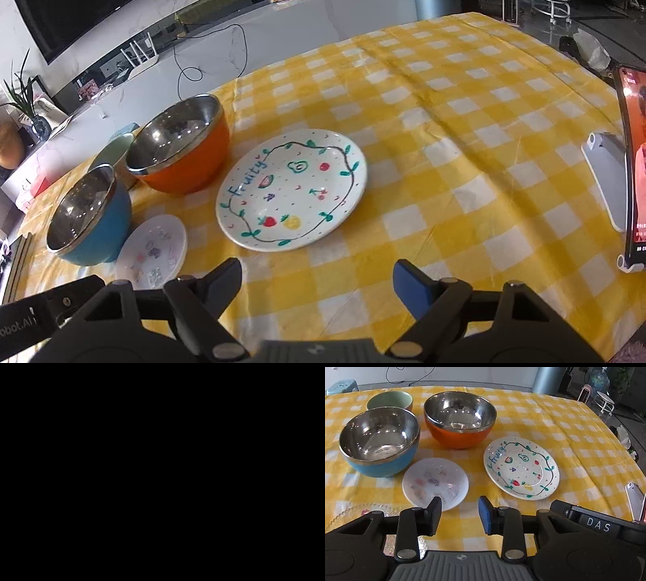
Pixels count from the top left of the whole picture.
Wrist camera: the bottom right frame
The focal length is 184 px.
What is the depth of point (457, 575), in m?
0.050
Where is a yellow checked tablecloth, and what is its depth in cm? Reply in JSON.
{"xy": [546, 421], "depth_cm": 43.7}
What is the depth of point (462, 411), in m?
0.332
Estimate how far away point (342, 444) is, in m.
0.217
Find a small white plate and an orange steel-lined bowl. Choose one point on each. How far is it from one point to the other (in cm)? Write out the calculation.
Small white plate: at (436, 482), depth ≈ 26.8 cm
Orange steel-lined bowl: at (460, 419), depth ≈ 32.9 cm
Offset in the image plane ≈ 11.1 cm
Depth offset = 32.9 - 26.8 = 6.1 cm
Total distance = sqrt(offset in the image plane^2 + depth offset^2) = sqrt(11.1^2 + 6.1^2) = 12.7 cm
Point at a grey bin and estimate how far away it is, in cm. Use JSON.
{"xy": [549, 374], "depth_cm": 128.9}
